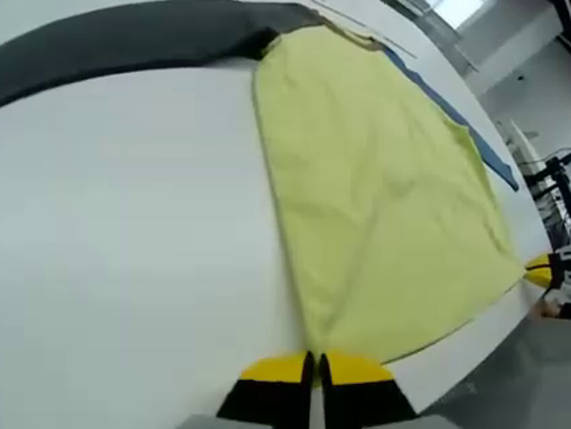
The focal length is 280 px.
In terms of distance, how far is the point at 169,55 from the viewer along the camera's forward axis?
173 millimetres

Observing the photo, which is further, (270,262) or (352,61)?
(352,61)

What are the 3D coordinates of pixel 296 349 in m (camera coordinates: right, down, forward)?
(0.004, 0.065, 0.123)

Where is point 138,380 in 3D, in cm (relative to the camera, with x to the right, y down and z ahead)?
(-6.1, 6.4, 8.7)

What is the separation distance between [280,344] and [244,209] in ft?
0.233

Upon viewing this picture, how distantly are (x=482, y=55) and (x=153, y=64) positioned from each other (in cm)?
484.1

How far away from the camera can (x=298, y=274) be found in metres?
0.140

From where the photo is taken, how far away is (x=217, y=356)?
0.349ft

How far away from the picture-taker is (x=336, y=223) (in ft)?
0.545

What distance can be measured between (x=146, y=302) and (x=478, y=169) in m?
0.441

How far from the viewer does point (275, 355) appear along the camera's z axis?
11.7cm

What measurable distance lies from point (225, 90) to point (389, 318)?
188 millimetres

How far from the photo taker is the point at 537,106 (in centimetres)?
310.8

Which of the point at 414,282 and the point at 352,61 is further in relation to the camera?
the point at 352,61

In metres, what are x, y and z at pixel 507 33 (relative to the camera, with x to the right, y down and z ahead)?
(3.238, -2.880, 2.546)

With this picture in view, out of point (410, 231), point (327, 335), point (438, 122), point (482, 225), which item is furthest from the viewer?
point (438, 122)

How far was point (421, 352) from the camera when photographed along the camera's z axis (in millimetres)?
156

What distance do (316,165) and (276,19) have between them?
0.223m

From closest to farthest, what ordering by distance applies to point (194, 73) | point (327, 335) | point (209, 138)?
point (327, 335)
point (209, 138)
point (194, 73)

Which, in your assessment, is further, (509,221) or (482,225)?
(509,221)

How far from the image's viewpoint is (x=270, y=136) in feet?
0.587

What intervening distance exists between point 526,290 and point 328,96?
1.300ft

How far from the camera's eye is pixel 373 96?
0.281 metres
